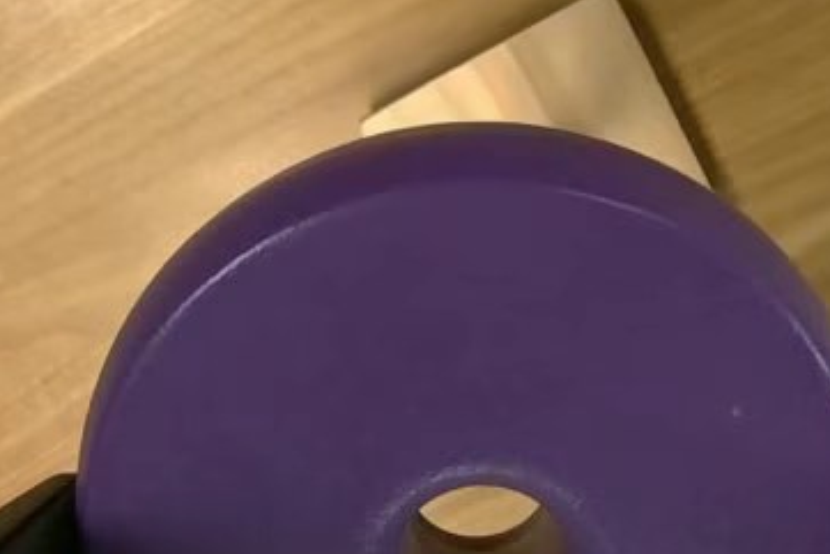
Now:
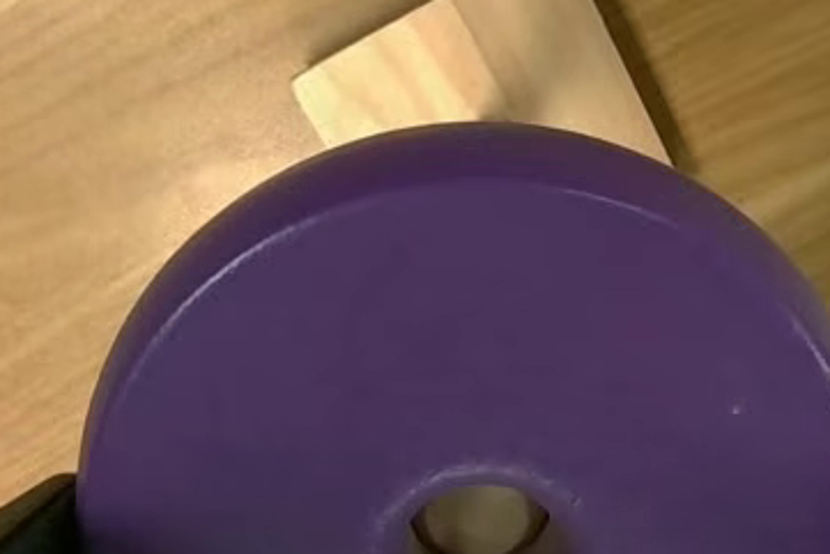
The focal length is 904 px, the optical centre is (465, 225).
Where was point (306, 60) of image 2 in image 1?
[371, 105]
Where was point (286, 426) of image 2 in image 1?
moved
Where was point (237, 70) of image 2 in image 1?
[306, 116]
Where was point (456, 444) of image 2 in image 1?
moved
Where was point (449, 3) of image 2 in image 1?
[506, 50]
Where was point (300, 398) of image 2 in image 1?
moved
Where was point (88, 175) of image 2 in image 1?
[163, 215]
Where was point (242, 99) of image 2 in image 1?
[310, 144]
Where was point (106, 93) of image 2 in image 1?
[183, 138]
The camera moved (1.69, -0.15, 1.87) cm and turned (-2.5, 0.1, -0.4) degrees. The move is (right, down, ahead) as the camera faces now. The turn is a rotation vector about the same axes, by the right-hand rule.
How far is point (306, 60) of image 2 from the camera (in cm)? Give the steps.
Same point in image 1: (371, 105)
Lens distortion: small
Corrected for the turn = (371, 105) rotated by (2.5, -0.1, 0.4) degrees = (370, 64)
Shift in x = 370 - 306 = 64 px
Pixels from centre = 370 - 465 = -95 px
Depth = (focal length * move right - pixels from centre * move ahead) / shift = (904 * 1.69 - (-95) * 1.87) / 64 = (1527.76 - (-177.65)) / 64 = 1705.41 / 64 = 26.6 cm
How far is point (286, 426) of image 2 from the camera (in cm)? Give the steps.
Same point in image 1: it moved, so can't triangulate
Estimated depth ~ 7.8 cm
